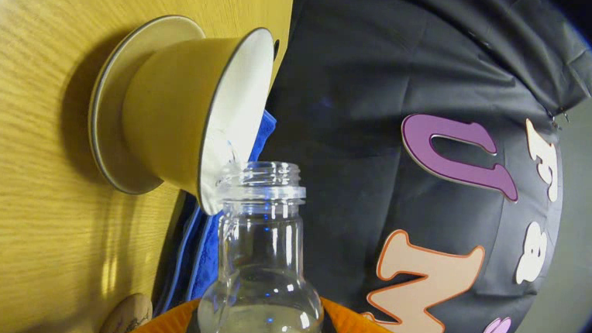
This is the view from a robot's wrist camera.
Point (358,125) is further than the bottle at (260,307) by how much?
About 46.9cm.
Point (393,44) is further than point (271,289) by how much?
About 52.1cm.
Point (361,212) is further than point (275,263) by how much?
About 39.3cm.
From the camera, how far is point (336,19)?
About 60.3cm.
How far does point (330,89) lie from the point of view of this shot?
About 57.8cm.
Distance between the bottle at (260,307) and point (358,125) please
About 52.2cm.
